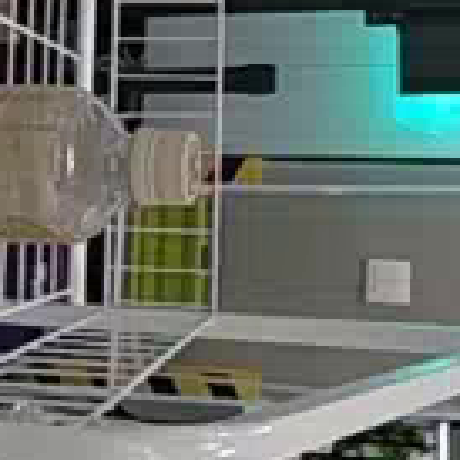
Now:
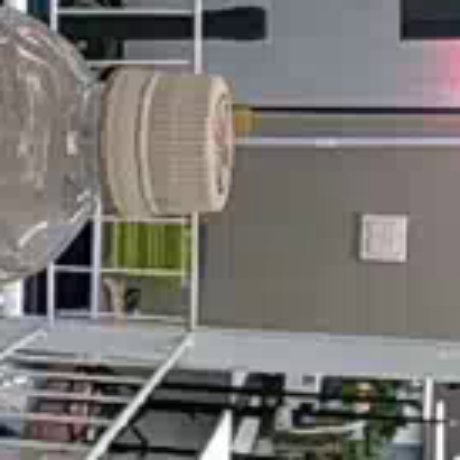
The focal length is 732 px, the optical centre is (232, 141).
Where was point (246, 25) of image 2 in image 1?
[260, 80]
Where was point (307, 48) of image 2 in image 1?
[315, 102]
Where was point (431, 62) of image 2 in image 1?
[431, 114]
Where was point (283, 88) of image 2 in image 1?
[293, 139]
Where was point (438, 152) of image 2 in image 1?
[439, 200]
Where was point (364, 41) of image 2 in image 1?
[366, 96]
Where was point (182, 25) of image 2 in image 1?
[200, 80]
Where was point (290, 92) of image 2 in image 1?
[300, 142]
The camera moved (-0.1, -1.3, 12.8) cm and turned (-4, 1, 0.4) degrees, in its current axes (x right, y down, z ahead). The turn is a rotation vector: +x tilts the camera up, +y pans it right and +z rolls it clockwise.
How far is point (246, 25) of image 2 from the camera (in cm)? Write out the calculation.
In image 1: (260, 80)
Lens distortion: small
Corrected for the turn = (260, 80) rotated by (4, -1, -0.4) degrees = (247, 28)
Shift in y = 28 - 25 = 3 px, too small to triangulate
Depth ≈ 156.5 cm
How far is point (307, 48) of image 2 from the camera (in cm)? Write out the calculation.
In image 1: (315, 102)
Lens distortion: small
Corrected for the turn = (315, 102) rotated by (4, -1, -0.4) degrees = (302, 50)
Shift in x = 302 - 307 = -5 px, too small to triangulate
Depth ≈ 205.4 cm
